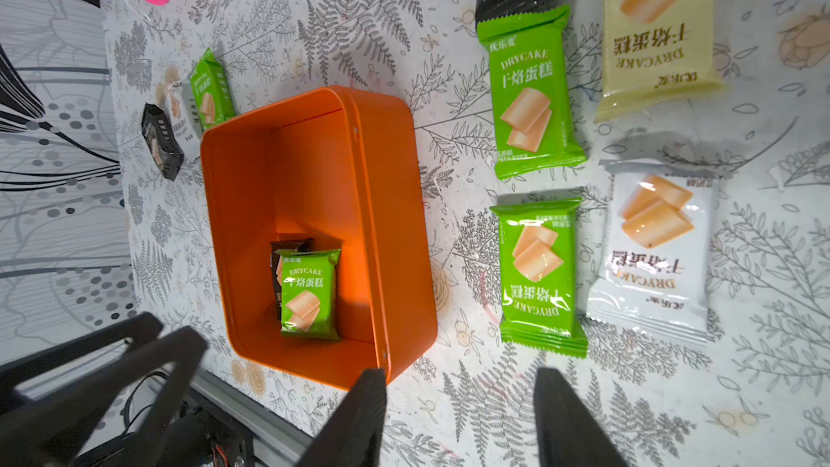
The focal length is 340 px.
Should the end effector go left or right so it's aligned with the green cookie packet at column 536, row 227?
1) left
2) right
2) right
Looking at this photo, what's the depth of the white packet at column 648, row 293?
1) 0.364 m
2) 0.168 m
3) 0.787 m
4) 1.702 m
2) 0.168 m
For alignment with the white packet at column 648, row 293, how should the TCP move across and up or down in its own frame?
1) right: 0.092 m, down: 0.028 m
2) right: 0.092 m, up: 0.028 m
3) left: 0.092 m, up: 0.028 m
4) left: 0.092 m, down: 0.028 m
1) right: 0.092 m, down: 0.028 m
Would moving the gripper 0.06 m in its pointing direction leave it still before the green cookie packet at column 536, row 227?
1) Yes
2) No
1) Yes
